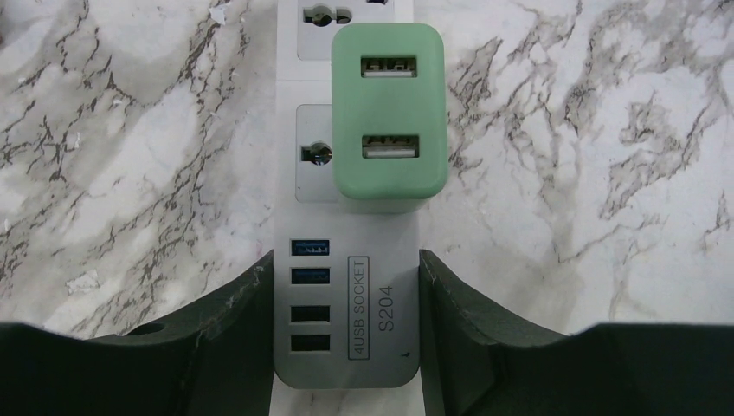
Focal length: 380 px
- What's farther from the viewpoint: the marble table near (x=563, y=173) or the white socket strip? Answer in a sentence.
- When the marble table and the white socket strip are compared by camera distance, the farther is the marble table.
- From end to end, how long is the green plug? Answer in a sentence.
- The actual length of the green plug is close to 47mm.
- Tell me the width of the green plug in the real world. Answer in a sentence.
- The real width of the green plug is roughly 29mm.
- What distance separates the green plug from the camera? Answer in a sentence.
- The green plug lies at roughly 94mm from the camera.
